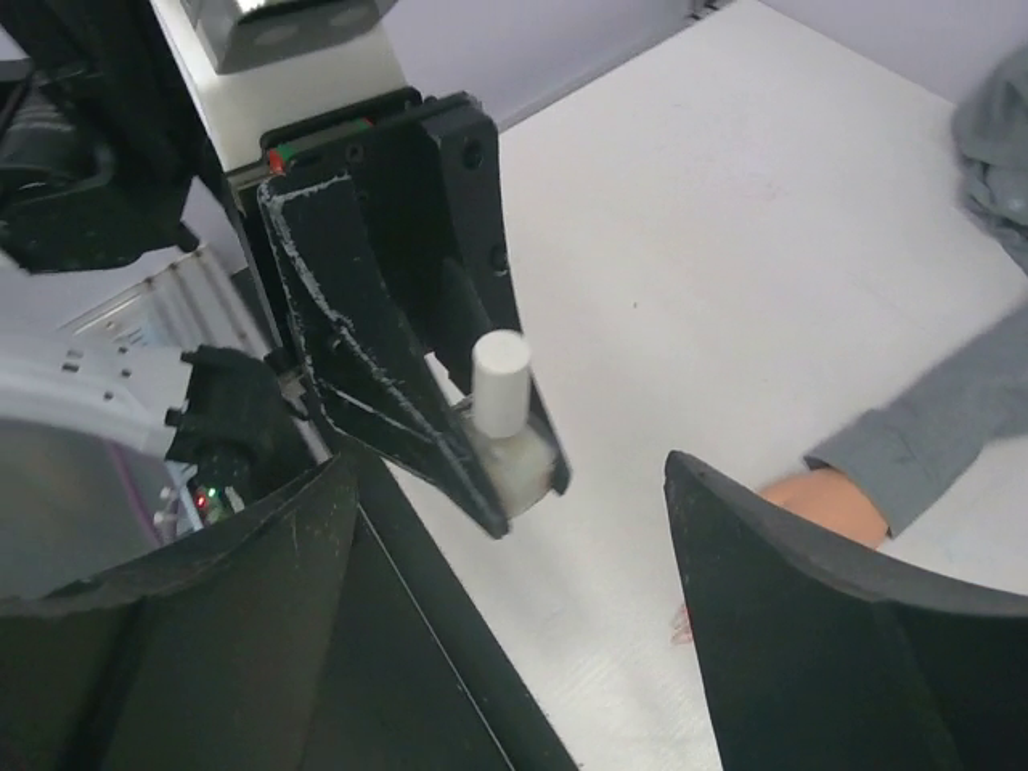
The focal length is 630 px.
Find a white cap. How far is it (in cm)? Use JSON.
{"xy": [501, 354], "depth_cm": 16.7}
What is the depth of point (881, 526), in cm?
43.2
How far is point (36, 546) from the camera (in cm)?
54.7
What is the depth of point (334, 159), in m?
0.162
